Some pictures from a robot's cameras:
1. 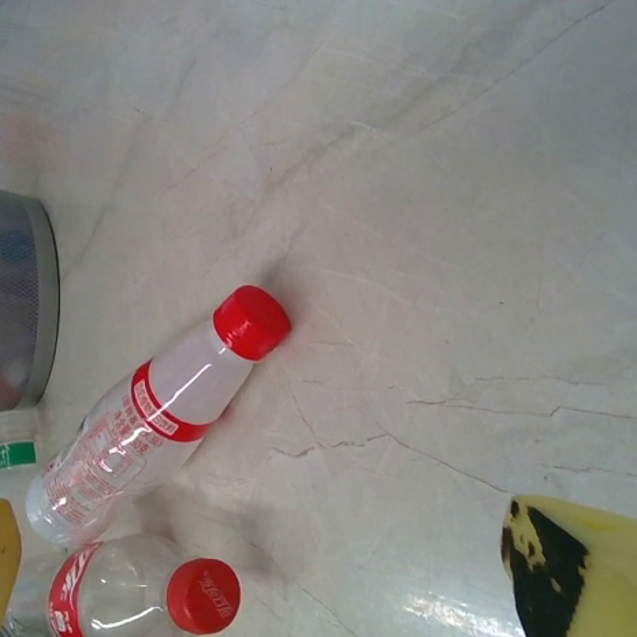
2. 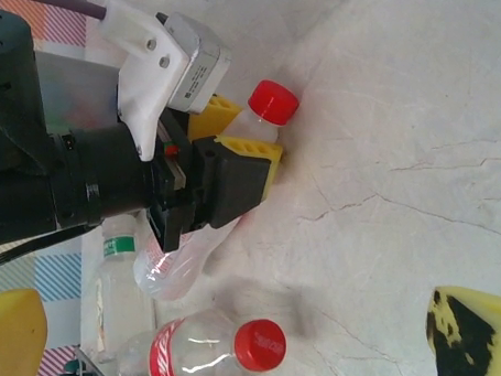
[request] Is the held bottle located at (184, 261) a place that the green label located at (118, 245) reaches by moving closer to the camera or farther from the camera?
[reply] closer
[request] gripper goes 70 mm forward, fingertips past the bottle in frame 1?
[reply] no
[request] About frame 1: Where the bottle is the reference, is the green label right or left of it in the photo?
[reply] left
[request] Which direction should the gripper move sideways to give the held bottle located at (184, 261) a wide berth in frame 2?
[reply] right
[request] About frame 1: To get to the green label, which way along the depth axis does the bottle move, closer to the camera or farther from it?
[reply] farther
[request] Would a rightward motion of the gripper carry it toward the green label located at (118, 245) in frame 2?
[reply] no
